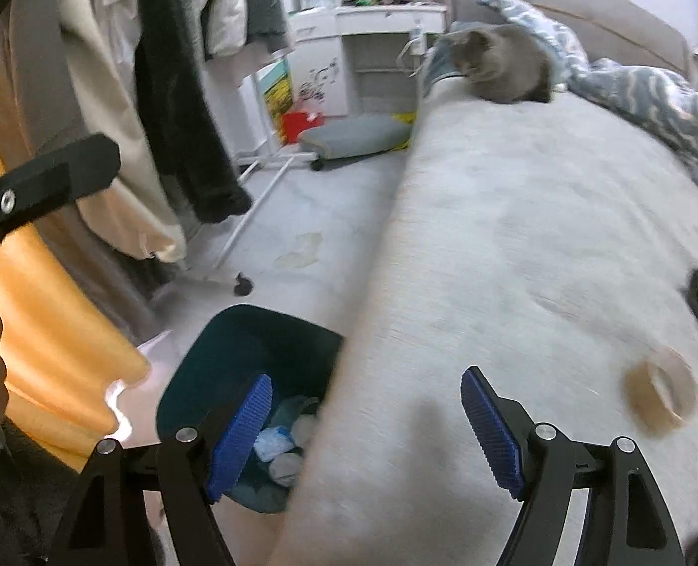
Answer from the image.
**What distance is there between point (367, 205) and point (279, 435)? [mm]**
~741mm

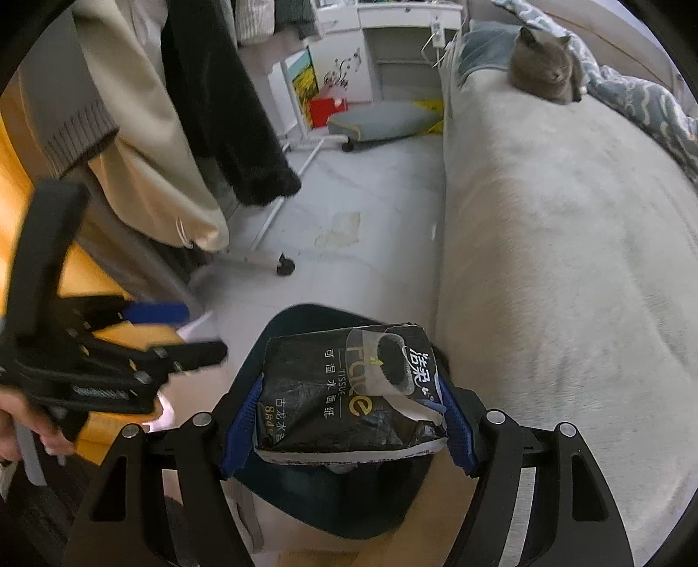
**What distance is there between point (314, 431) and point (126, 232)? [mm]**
~540mm

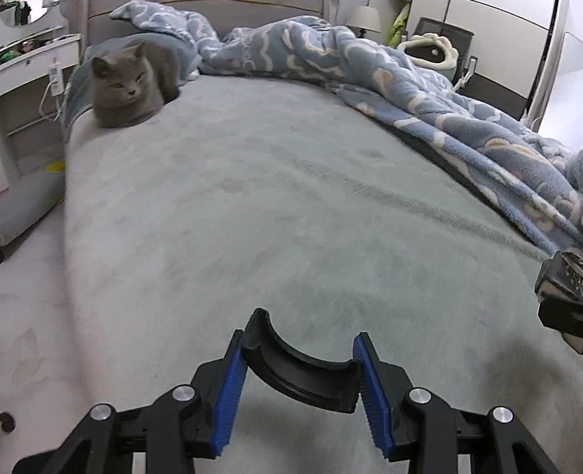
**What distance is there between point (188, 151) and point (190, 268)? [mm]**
~202mm

